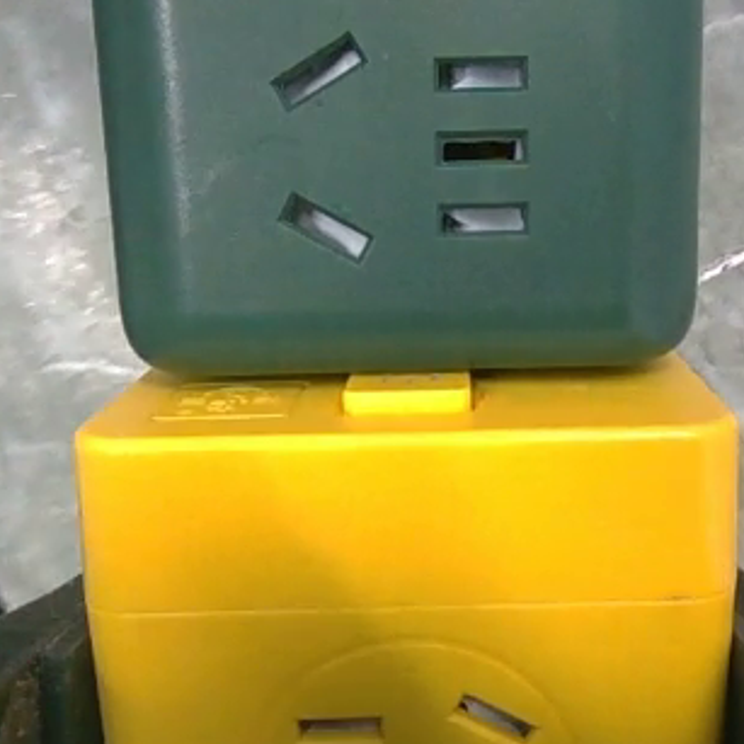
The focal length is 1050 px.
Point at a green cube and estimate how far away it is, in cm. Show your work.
Location: (396, 122)
Opposite edges: (107, 145), (698, 94)
Size in the image = sqrt((698 - 107)^2 + (145 - 94)^2) = 593 px
Real size: about 5.4 cm
Distance from the camera = focal length * real size / size in the image = 1050 * 5.4 / 593 = 9.6 cm
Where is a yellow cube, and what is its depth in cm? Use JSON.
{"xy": [408, 534], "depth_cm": 9.1}
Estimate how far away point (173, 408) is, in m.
0.097
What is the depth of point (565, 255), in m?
0.096
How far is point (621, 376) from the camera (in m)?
0.104
